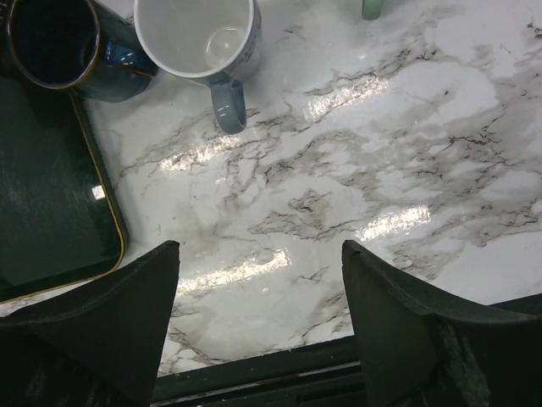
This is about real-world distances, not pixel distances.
Compute the norm of the vector from the spot at pixel (256, 231) to the spot at pixel (14, 272). Reply in plain English.
=> It comes to 24.8 centimeters.
Report the depth value at the spot at pixel (374, 114). Reply in plain English.
=> The depth is 25.9 centimeters.
how much behind the spot at pixel (244, 77) is the spot at pixel (152, 125)
Reply in plain English.
=> 4.5 centimeters farther.
From the camera's viewpoint, is the spot at pixel (14, 272) closer in than the spot at pixel (93, 14)? (Y/N)
=> N
Camera-wise, the spot at pixel (84, 382) or the spot at pixel (256, 231), which is closer? Reply in plain English.
=> The spot at pixel (84, 382) is in front.
What is the distance between the spot at pixel (84, 382) and the spot at pixel (93, 14), measured point to point? Reply in plain English.
=> Looks like 20.5 centimeters.
